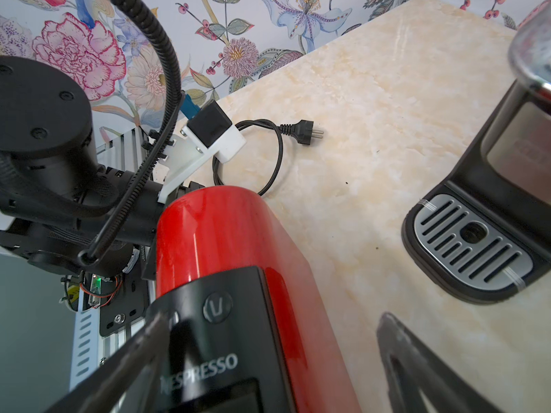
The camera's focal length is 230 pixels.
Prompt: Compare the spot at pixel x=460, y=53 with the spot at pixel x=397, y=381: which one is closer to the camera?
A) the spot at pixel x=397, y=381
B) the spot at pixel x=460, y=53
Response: A

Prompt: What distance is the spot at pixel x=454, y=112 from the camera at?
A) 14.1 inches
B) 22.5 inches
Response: A

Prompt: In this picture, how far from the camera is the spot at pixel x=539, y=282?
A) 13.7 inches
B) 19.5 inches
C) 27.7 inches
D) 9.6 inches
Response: D

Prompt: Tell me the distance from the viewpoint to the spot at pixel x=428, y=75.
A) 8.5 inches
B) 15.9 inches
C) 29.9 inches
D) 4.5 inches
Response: B

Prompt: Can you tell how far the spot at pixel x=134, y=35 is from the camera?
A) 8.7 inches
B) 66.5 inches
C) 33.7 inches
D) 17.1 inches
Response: D

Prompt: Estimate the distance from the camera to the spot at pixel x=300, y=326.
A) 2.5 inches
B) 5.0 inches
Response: B

